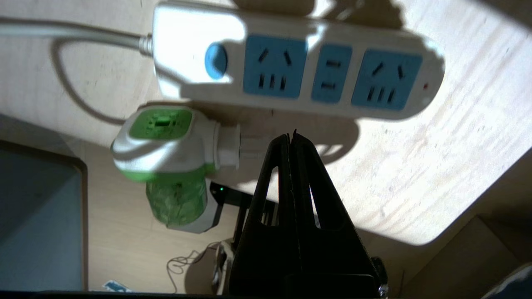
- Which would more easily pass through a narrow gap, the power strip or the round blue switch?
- the round blue switch
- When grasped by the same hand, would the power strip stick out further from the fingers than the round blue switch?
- yes
